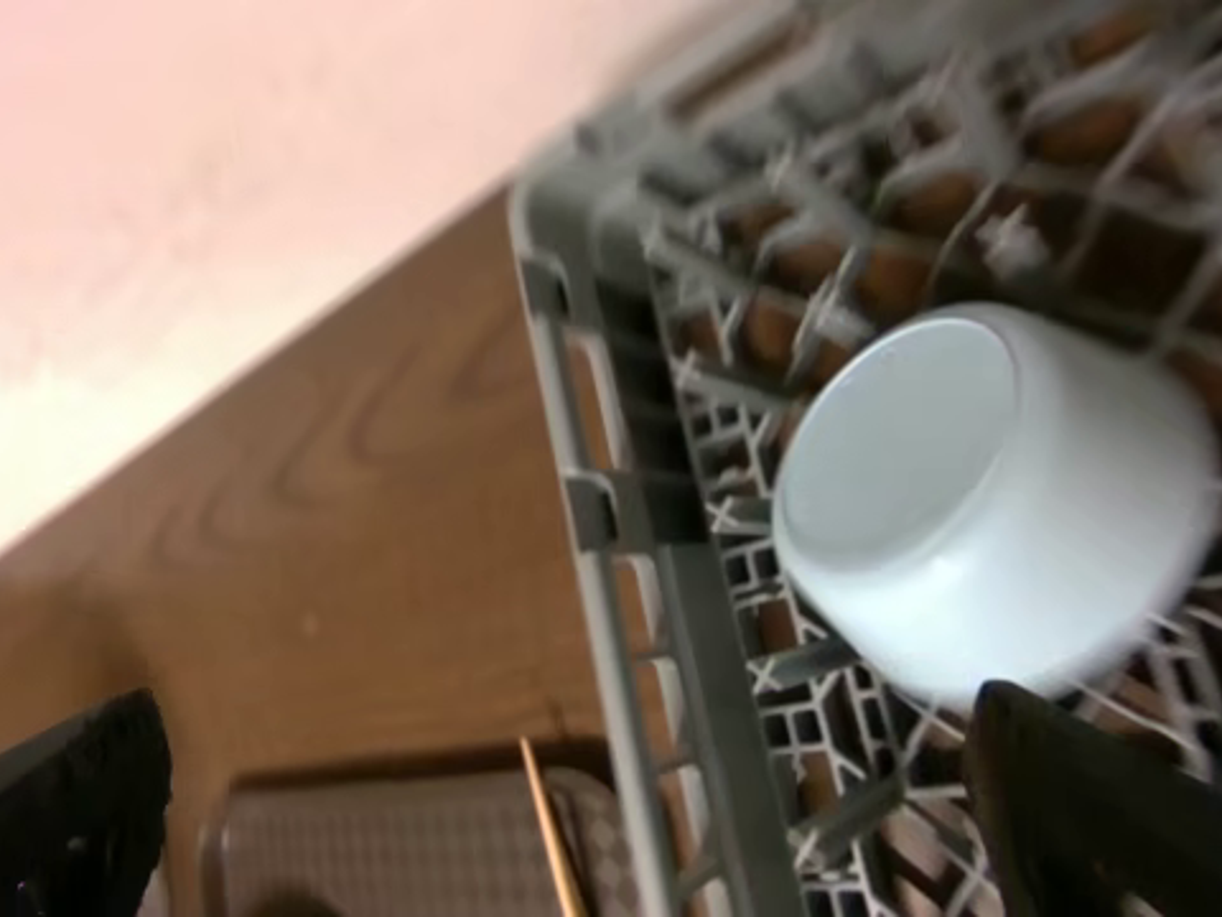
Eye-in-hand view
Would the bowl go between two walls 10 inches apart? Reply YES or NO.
YES

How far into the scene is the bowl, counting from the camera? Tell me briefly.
Around 8.0 inches.

